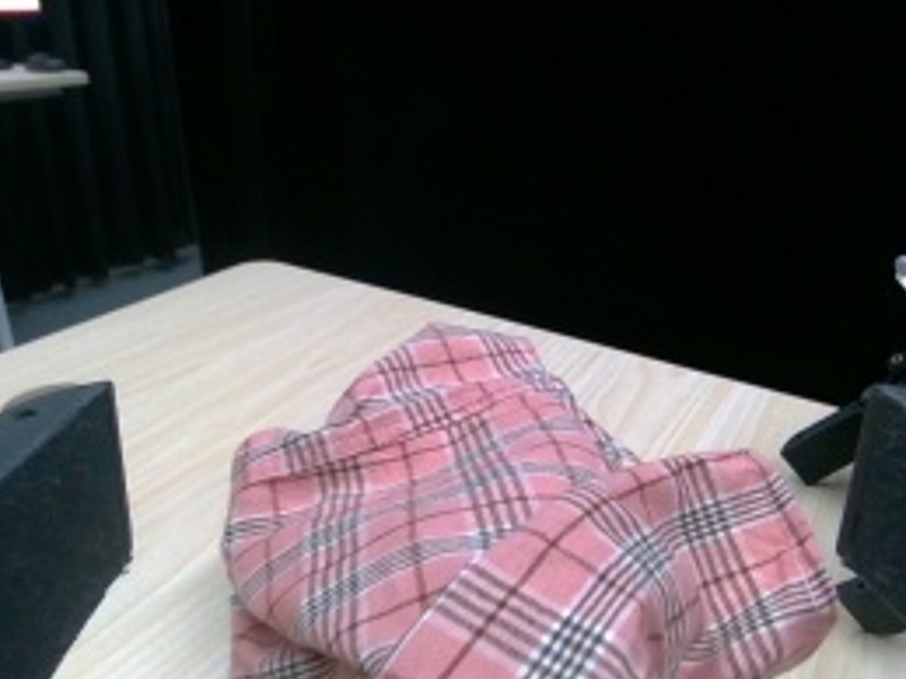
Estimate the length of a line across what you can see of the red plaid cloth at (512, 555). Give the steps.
Actual span ≈ 17.1 cm
Endpoints: (226, 549), (821, 562)
Span in the image = √((821 - 226)² + (562 - 549)²) = 595 px
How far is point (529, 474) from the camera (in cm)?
20.8
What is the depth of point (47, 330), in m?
2.23
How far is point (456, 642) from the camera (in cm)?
14.6
